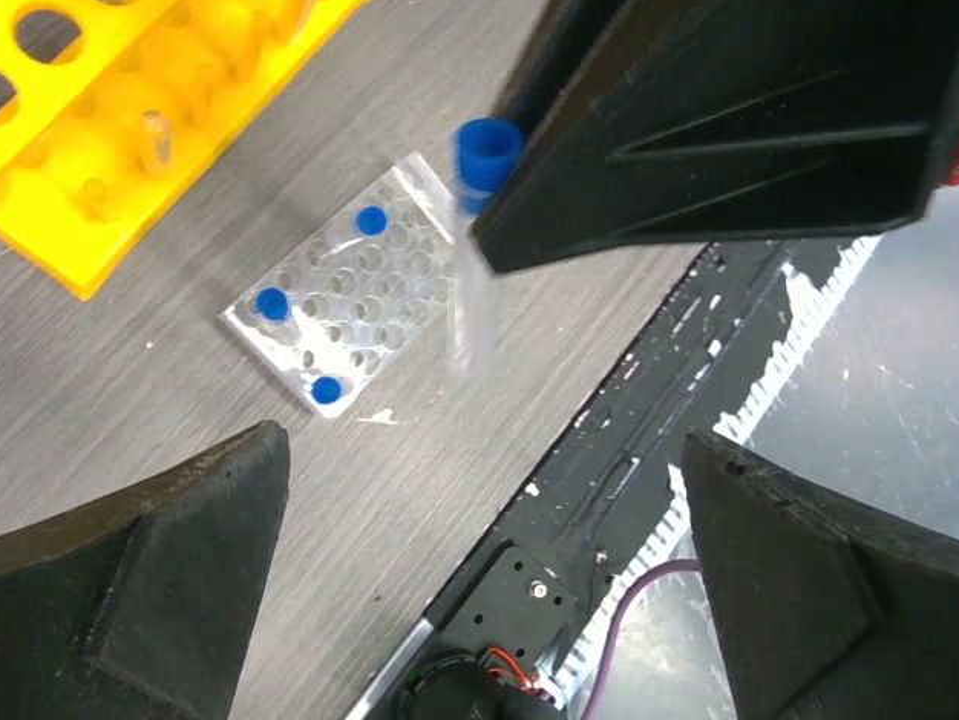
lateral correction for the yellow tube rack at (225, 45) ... Left.
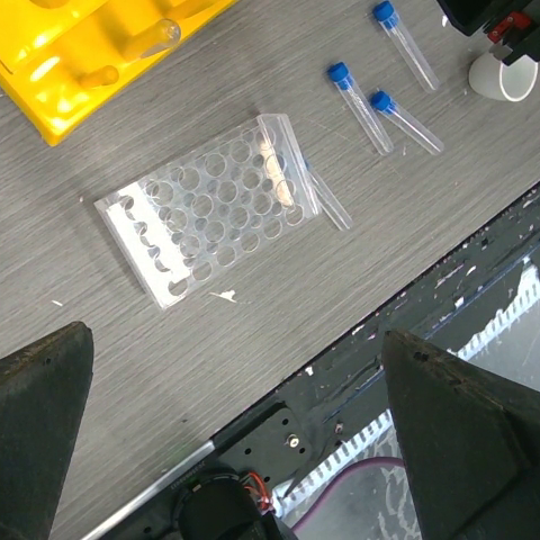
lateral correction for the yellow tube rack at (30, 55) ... Left.
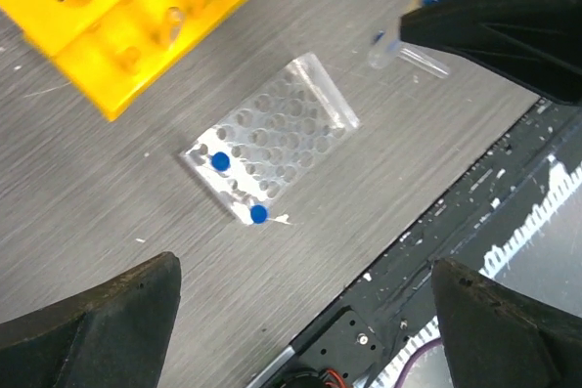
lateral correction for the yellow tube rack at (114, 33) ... Left.
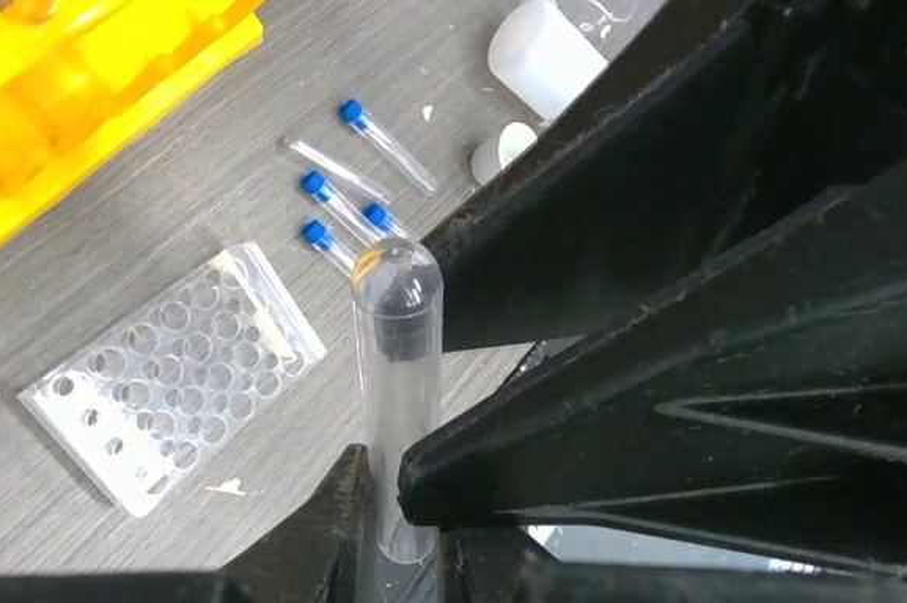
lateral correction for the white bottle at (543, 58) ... Right.
